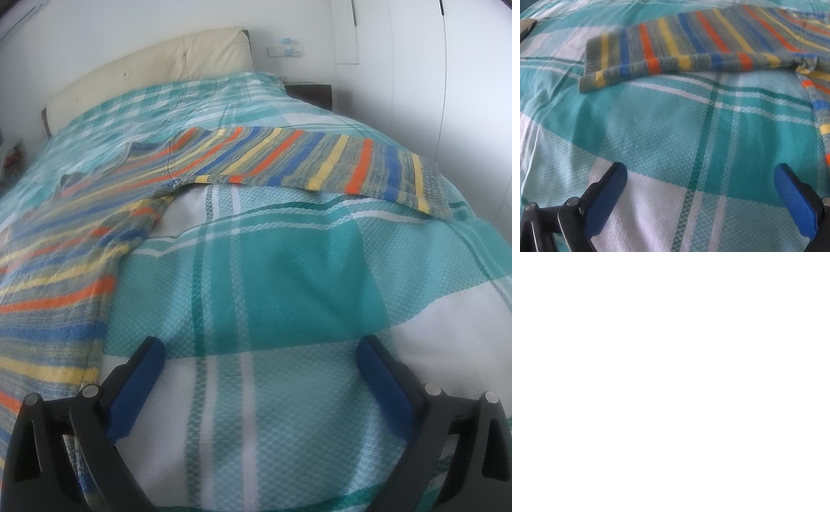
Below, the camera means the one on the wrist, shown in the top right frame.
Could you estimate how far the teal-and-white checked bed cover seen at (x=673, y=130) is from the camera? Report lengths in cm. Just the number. 13.3
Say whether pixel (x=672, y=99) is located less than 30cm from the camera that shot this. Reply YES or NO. YES
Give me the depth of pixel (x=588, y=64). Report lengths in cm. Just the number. 18.1
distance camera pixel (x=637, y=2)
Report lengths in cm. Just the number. 24.9
